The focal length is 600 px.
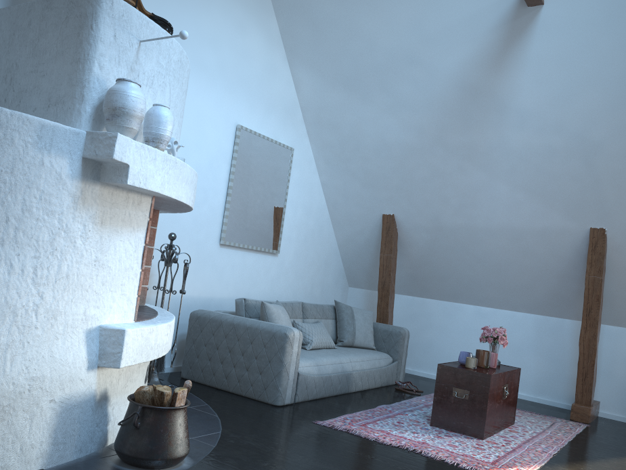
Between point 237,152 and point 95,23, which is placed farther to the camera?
point 237,152

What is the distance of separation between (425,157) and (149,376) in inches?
151

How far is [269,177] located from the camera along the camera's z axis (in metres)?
6.36

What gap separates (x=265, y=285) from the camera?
6.52 meters

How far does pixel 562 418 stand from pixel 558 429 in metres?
0.55

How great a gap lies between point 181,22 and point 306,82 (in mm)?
1746

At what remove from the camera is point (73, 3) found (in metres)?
3.01

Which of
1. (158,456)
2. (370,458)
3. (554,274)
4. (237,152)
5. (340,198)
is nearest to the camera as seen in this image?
(158,456)

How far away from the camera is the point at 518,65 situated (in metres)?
5.33

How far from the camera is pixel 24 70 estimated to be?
3.16 metres

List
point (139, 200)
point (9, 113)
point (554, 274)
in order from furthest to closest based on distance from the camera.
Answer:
point (554, 274) → point (139, 200) → point (9, 113)

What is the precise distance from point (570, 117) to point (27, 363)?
187 inches

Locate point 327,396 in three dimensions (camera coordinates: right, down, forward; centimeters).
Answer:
(13, 142, 528)

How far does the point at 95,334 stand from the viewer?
3.02 meters

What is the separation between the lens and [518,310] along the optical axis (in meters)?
6.85

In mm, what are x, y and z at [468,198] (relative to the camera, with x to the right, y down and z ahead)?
(1637, -381, 6355)

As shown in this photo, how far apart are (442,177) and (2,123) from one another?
15.3 feet

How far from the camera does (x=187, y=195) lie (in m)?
3.58

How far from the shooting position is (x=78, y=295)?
9.55 feet

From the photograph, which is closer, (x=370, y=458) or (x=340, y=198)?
(x=370, y=458)

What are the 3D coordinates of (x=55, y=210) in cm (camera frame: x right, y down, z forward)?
(-120, -12, 278)

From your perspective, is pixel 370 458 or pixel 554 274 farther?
pixel 554 274

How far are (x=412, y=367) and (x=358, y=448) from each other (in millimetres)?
3767
